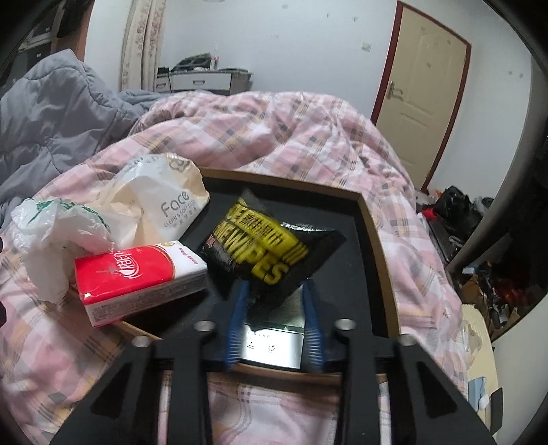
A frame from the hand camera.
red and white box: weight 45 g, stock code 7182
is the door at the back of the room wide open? no, it looks shut.
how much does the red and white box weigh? the red and white box weighs 45 g.
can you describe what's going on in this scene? a dark tray with a light brown rim sits on a pink checked blanket, with a black and yellow packet, a red and white box and some crumpled wrappers in and around it. dark gripper fingers reach in from the bottom of the view. behind it there's a grey padded cover, pale walls and a door with a dark reddish frame.
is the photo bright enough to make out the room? yes, the room is lit well enough to see clearly, though the gripper up front looks dark and blurry.
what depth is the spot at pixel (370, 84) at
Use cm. 145.5 cm
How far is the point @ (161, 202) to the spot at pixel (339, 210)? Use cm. 21.7 cm
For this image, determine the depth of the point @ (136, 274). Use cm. 11.8 cm
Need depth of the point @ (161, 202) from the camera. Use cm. 19.1 cm
